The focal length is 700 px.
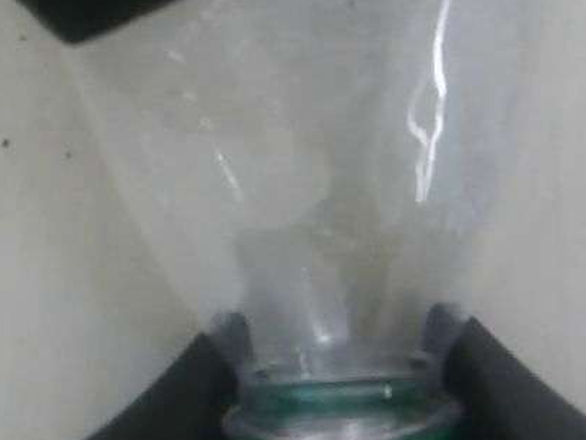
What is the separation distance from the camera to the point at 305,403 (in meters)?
0.099

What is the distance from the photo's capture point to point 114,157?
14.5 centimetres

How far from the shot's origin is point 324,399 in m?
0.099

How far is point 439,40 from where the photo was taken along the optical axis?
0.136 meters

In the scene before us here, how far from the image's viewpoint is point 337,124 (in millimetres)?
139

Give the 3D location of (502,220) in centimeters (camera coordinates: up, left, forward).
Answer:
(0.0, -4.1, 13.5)

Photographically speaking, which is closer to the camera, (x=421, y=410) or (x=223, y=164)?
(x=421, y=410)

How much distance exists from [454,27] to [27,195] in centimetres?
9.1

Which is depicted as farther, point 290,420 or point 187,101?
point 187,101

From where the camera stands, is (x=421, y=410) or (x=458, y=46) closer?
(x=421, y=410)

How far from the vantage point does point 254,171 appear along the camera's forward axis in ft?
0.463

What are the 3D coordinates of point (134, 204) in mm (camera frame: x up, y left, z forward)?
(3, 32, 144)

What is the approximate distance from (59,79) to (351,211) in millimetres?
65

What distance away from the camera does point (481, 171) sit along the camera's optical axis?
0.445 feet

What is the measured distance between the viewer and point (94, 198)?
0.145 m

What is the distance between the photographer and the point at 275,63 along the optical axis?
14.1 cm

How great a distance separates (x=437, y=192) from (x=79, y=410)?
84mm

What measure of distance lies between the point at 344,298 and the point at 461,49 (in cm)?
5.4

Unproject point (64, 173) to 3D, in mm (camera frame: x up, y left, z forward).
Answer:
(9, 46, 145)
